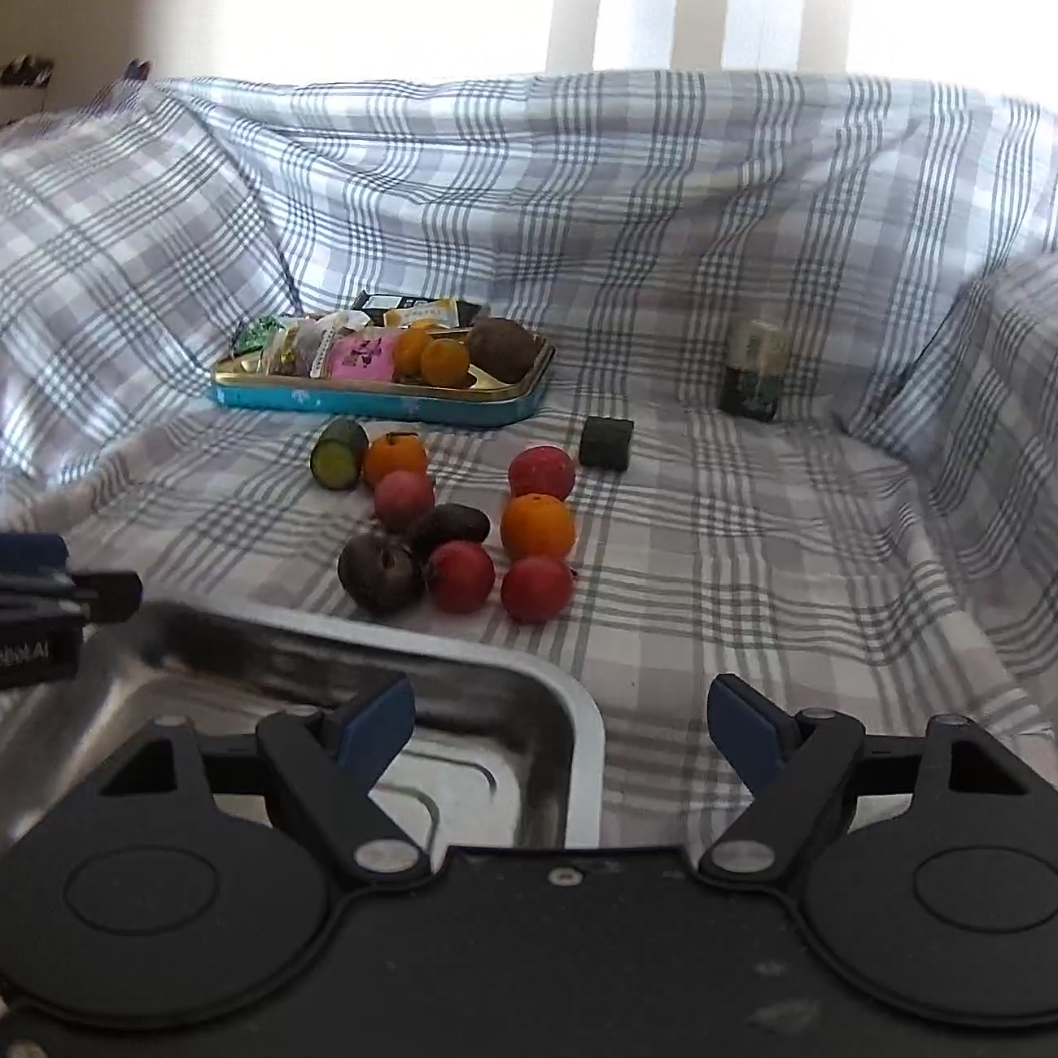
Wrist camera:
1. In the image, to move the metal tray near (501, 762) to the dark brown fruit near (501, 347), is the direction down or up?
up
2. Is a finger opening of 6 inches too small for the dark brown fruit near (501, 347)?
no
3. Is the dark brown fruit near (501, 347) at a larger or smaller distance from the camera than the metal tray near (501, 762)? Say farther or closer.
farther
